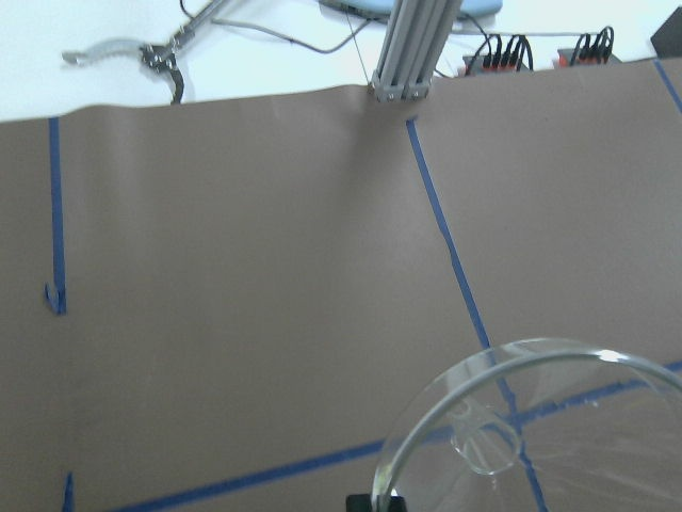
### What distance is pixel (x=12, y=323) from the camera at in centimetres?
Looks like 44.7 centimetres.

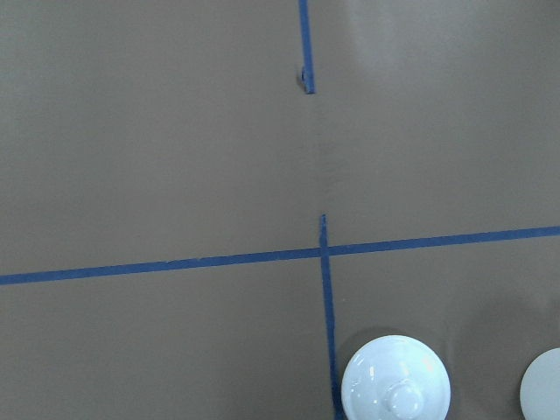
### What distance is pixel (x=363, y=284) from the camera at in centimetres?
Looks like 42.5 centimetres.

